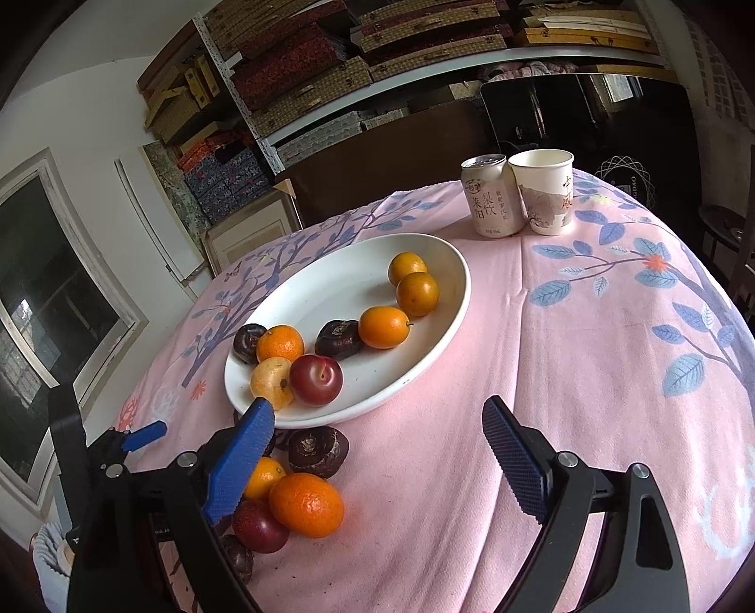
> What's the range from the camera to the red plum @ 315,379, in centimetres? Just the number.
19.8
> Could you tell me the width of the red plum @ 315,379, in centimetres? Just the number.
4.0
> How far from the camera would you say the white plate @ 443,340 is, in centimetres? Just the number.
18.1
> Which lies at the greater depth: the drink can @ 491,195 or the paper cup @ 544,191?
drink can
